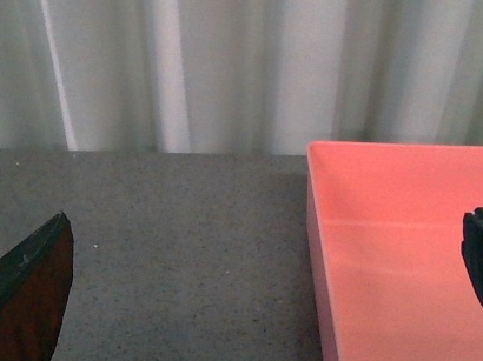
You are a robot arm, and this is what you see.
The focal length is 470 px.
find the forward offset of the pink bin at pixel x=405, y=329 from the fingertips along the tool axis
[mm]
188

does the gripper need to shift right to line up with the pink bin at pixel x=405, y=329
yes

